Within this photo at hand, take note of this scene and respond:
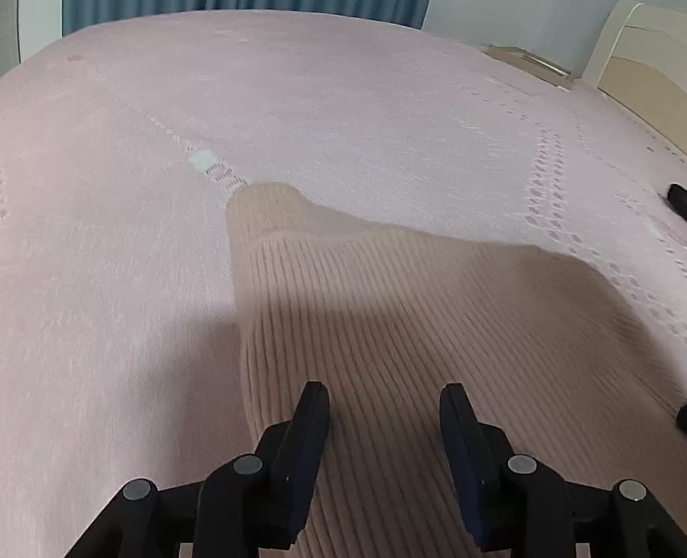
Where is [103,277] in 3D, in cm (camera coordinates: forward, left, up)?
(19.7, 14.7, 0.3)

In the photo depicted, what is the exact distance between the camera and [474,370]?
13.9 centimetres

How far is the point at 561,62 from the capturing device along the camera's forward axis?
61.64 inches

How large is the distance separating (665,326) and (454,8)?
202.3 centimetres

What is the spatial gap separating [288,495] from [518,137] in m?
0.548

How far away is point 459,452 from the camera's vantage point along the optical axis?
84 mm

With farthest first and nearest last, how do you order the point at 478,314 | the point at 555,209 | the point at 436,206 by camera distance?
the point at 555,209 > the point at 436,206 > the point at 478,314

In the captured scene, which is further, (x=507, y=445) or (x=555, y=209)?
(x=555, y=209)

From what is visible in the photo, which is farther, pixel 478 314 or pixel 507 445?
pixel 478 314

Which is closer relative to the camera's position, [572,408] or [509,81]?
[572,408]

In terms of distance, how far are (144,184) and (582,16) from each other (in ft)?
7.160

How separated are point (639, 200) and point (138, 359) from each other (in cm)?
65.0

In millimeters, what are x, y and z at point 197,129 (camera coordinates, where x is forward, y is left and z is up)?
(335, 146, 148)

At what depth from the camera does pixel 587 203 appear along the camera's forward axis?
37.8 cm

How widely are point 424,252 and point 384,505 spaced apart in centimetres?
12.9

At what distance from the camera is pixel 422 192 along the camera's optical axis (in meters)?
0.312

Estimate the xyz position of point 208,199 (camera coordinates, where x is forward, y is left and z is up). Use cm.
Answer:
(26.1, 9.9, 5.8)

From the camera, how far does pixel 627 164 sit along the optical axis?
57.4 cm

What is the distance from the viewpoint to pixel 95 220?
230 millimetres

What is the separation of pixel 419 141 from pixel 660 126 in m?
1.375

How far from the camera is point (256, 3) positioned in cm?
139.2

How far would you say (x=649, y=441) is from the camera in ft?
0.363

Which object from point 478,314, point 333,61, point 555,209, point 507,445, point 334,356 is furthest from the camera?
point 333,61
